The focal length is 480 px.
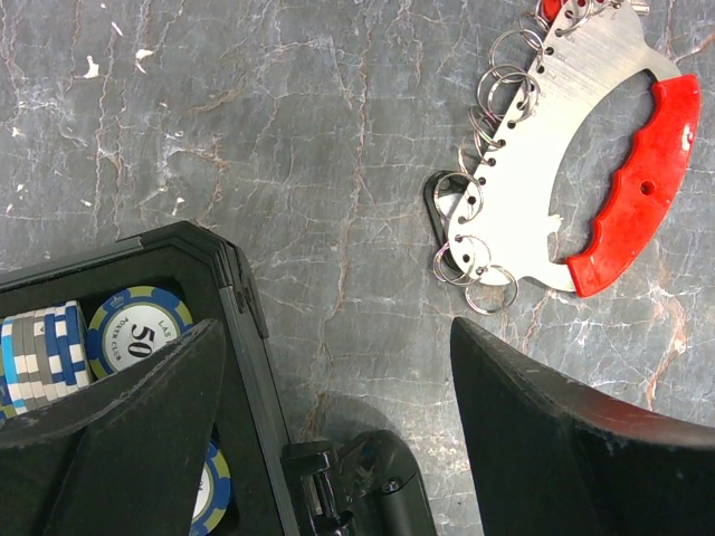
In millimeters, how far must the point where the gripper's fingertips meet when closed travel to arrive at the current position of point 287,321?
77

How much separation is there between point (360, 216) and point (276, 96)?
0.226ft

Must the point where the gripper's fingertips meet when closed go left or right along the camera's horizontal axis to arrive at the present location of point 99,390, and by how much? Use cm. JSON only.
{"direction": "left", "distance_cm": 4.2}

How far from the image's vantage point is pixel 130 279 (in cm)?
16.7

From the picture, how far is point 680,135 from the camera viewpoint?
0.23m

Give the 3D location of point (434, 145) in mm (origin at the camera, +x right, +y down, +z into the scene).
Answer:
(36, -57, 228)

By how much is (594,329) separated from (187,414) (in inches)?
7.54

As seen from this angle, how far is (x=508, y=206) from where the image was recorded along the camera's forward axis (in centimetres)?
22.8

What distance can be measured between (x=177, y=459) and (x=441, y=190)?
0.544 ft

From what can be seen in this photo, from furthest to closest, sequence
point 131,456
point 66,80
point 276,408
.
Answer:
point 66,80
point 276,408
point 131,456

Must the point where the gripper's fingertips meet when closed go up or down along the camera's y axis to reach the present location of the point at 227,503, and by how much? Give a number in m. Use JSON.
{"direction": "down", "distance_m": 0.061}

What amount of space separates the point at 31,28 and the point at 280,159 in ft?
0.44

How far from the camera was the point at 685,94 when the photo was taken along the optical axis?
22.9 cm

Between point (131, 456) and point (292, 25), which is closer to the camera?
point (131, 456)

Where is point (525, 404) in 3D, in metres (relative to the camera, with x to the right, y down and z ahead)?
(0.031, 0.025, 0.089)

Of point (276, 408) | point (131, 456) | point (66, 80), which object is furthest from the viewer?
point (66, 80)

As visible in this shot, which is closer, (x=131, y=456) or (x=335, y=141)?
(x=131, y=456)

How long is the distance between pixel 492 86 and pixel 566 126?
40 mm

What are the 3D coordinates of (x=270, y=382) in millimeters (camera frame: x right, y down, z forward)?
(-34, 45, 187)

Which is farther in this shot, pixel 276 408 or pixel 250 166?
pixel 250 166

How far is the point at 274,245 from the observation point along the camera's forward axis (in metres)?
0.22

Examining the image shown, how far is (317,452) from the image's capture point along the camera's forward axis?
16.9 centimetres

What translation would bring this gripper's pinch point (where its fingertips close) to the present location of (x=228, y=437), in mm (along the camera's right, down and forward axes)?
(-37, 39, 14)

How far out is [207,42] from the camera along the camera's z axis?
225 millimetres

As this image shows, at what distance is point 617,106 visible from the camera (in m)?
0.23

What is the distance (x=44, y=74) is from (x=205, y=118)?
79 millimetres

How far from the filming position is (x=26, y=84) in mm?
220
